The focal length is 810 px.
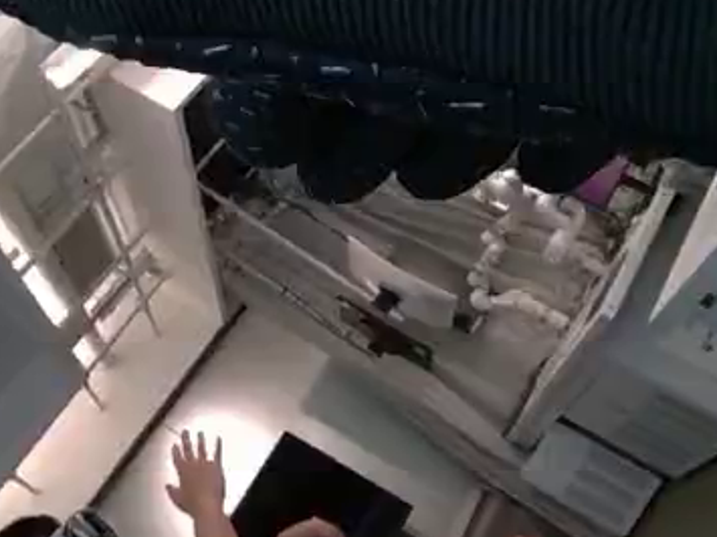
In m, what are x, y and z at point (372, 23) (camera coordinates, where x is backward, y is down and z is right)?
(-0.078, -0.024, 0.001)

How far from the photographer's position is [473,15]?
75 mm

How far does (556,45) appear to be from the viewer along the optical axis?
73 mm

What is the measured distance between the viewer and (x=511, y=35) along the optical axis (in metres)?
0.07

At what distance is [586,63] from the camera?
7.3 cm

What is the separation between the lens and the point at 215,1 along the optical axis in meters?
0.08

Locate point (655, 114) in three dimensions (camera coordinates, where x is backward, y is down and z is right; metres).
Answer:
(-0.073, -0.014, 0.026)

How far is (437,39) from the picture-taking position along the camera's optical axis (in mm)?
77

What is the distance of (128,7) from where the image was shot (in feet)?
0.29

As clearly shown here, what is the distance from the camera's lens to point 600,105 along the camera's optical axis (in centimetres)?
7.4

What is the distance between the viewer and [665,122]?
7.3 centimetres
